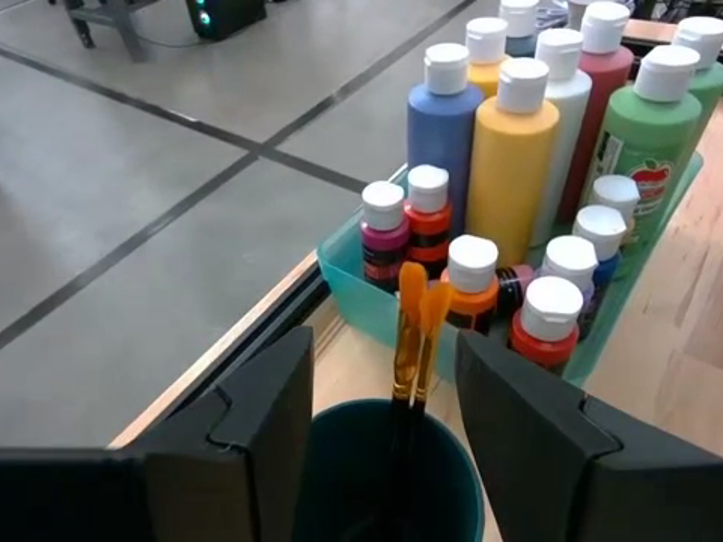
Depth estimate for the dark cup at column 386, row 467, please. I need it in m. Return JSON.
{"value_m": 0.22}
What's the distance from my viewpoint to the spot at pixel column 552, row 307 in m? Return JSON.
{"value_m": 0.24}
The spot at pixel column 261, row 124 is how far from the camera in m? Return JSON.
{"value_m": 2.38}
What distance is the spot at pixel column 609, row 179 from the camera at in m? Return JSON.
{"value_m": 0.31}
